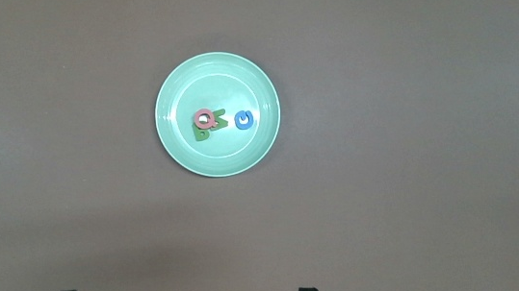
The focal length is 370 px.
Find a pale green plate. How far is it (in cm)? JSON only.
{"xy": [214, 82], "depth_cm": 60.6}
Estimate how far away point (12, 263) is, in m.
0.615
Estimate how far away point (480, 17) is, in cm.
60.8
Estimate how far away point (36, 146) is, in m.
0.613
